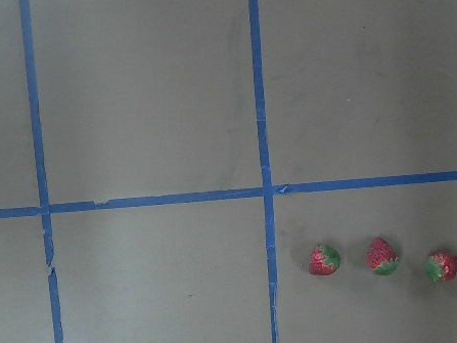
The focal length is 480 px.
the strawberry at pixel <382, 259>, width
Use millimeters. 34 millimeters
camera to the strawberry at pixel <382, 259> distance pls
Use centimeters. 49.2 centimeters
